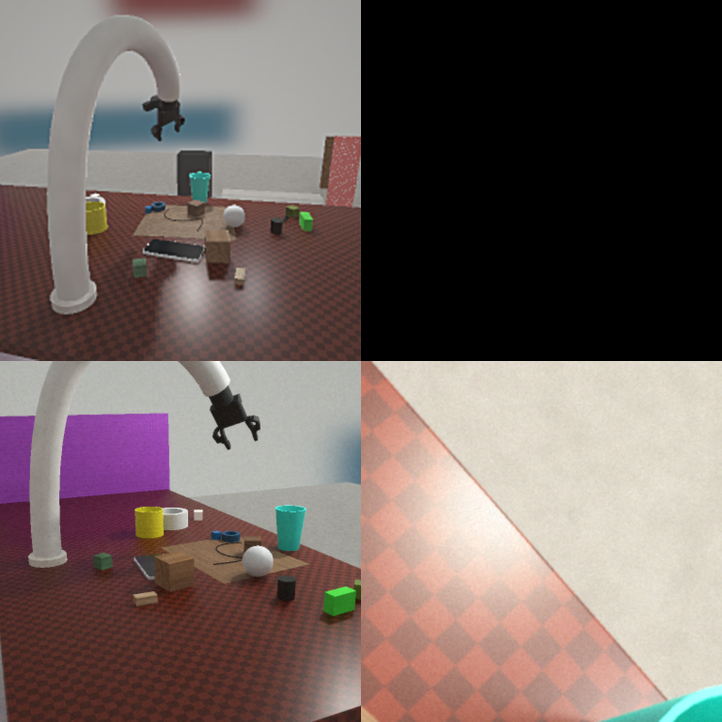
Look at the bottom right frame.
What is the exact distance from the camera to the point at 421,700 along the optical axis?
35.5 cm

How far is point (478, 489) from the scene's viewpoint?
38.7cm

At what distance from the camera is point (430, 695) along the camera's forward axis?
1.172 ft

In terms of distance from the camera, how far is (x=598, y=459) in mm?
1312

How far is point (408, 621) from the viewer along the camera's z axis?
0.36 m

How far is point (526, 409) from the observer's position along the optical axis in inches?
50.63

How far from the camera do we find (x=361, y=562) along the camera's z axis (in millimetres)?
359

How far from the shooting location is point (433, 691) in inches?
14.10

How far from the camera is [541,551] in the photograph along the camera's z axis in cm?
124.4
